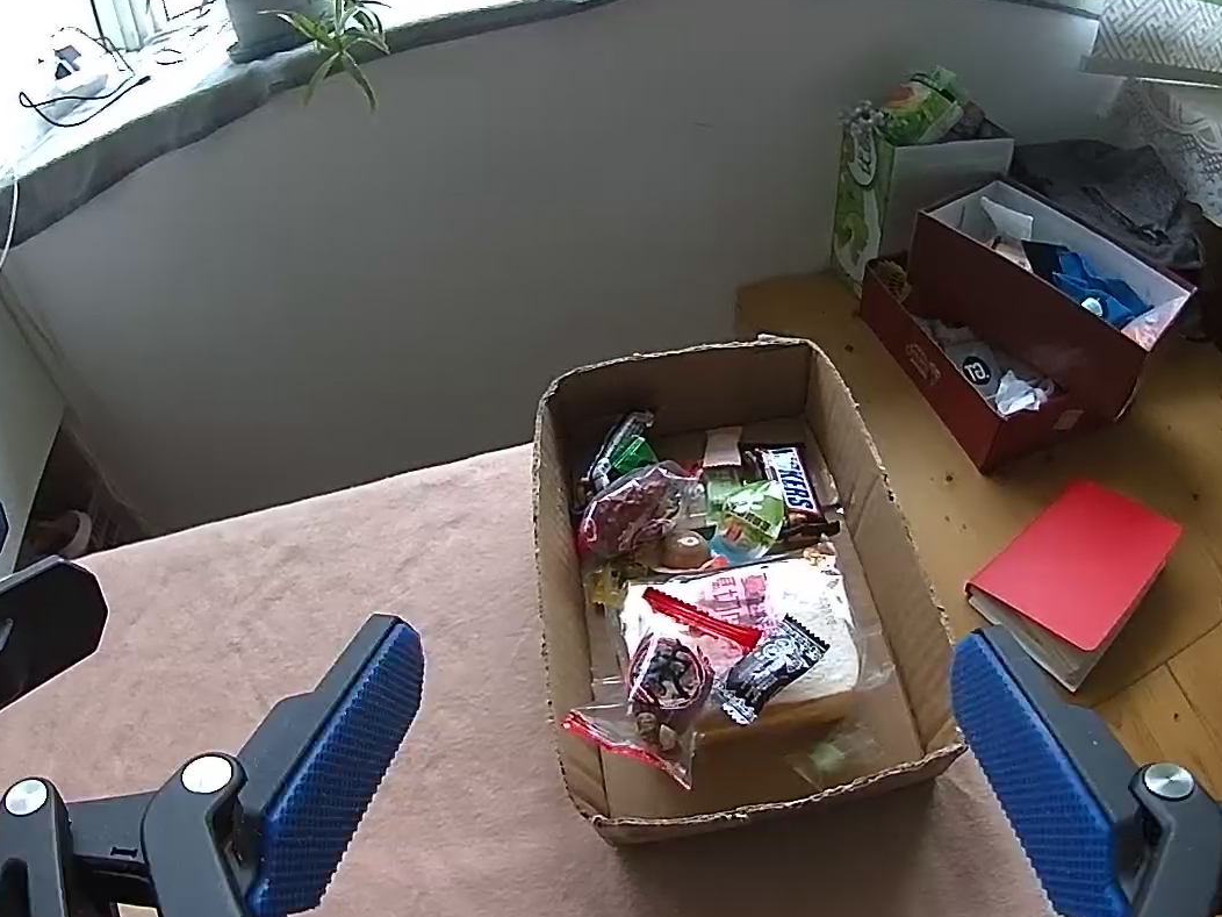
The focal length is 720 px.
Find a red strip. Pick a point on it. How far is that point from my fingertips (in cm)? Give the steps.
Where the fingertips would meet: pixel (687, 629), depth ≈ 12.9 cm
Red strip: pixel (711, 628), depth ≈ 30.4 cm
Forward = object depth - fingertip depth = 30.4 - 12.9 = 17.5 cm
Right of the fingertips ≈ 1.2 cm
Down from the fingertips ≈ 4.9 cm
Distance = √(forward² + right² + down²) = √(17.5² + 1.2² + 4.9²) = 18.2 cm
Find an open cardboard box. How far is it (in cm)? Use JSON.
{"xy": [910, 580], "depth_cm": 32.3}
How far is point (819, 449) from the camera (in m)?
0.437
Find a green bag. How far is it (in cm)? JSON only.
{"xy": [921, 109], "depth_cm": 75.5}
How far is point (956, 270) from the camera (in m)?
0.751
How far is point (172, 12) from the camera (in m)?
0.994
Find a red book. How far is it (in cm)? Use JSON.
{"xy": [1079, 574], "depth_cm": 59.7}
